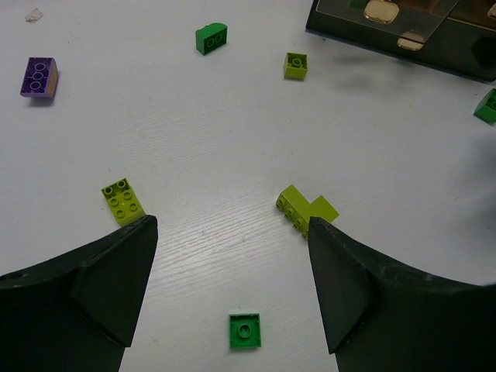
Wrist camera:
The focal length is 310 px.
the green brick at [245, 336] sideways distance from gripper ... 0.9 cm right
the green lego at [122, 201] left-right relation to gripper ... left
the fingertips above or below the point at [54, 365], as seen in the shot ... above
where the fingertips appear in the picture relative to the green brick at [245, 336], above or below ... above
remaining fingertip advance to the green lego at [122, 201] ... 12.7 cm
